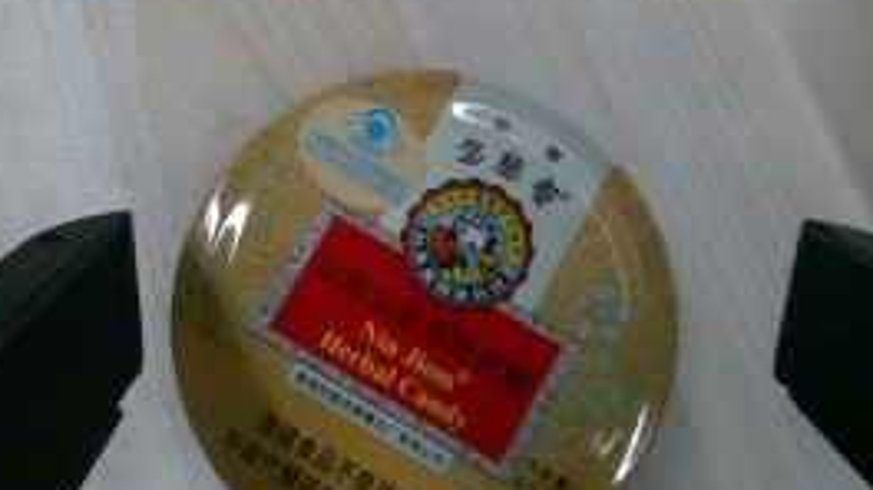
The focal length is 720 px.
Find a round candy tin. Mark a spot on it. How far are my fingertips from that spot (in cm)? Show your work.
Where the fingertips would meet: pixel (442, 243), depth: about 11.2 cm
Round candy tin: pixel (428, 312), depth: about 9.9 cm
Forward = object depth - fingertip depth = 9.9 - 11.2 = -1.3 cm
Right of the fingertips: about -0.3 cm
Down from the fingertips: about 0.9 cm
Total distance = sqrt(forward^2 + right^2 + down^2) = sqrt((-1.3)^2 + (-0.3)^2 + 0.9^2) = 1.6 cm
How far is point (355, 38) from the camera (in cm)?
12.7
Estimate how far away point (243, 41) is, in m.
0.13
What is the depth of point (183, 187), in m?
0.12
